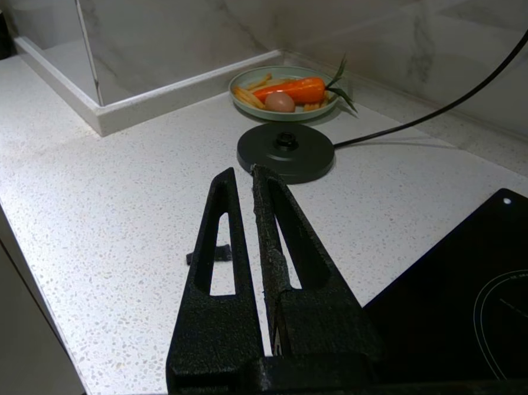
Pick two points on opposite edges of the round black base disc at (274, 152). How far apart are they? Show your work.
Physical size ≈ 13.3 cm
Opposite edges: (237, 151), (334, 155)
Apparent size = √((334 - 237)² + (155 - 151)²) = 97 px
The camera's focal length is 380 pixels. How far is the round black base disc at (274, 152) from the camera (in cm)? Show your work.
Distance from the camera = focal length × physical size / apparent size = 380 × 13.3 / 97 = 52.1 cm
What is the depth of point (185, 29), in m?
0.62
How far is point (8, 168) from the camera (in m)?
0.56
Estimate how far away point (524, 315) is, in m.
0.34
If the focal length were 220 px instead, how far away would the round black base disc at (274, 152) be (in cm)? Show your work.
Distance from the camera = focal length × physical size / apparent size = 220 × 13.3 / 97 = 30.2 cm
